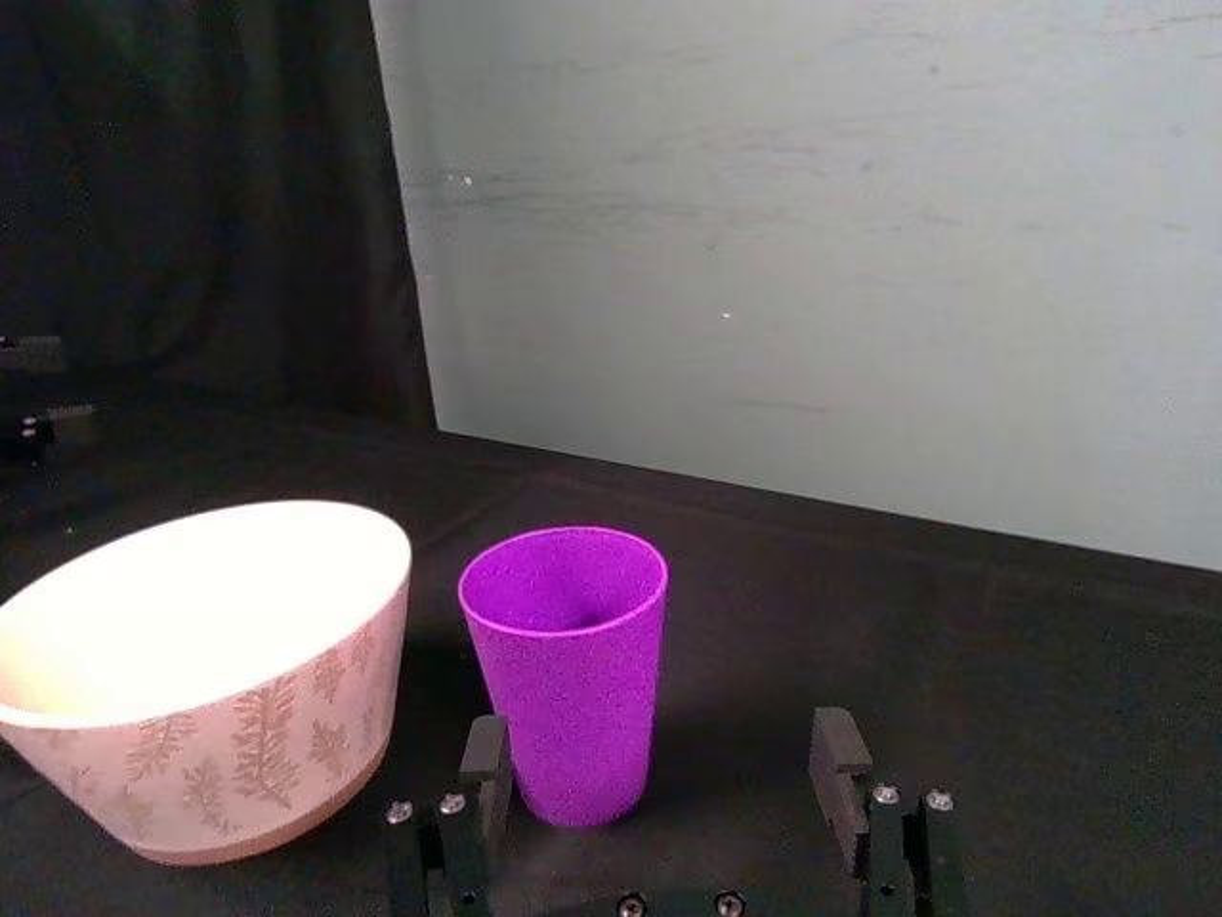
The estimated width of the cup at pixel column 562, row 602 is 5.1 centimetres.
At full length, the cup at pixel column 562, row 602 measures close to 9.6 centimetres.
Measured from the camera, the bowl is 29.7 centimetres away.
